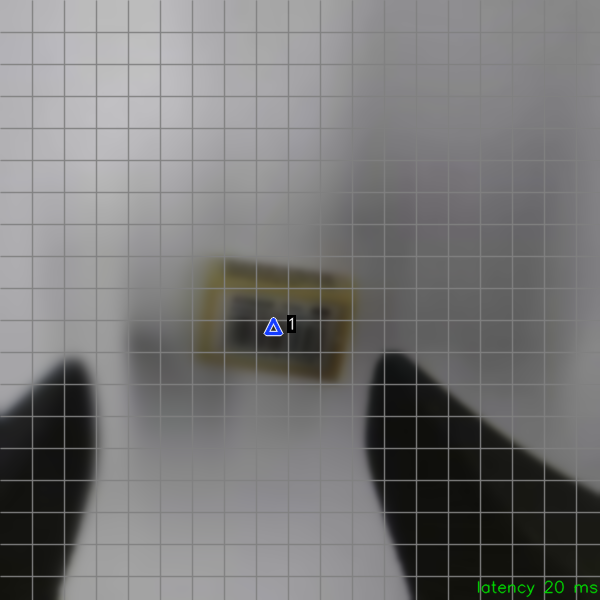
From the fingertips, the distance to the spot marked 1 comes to 0.018 metres.
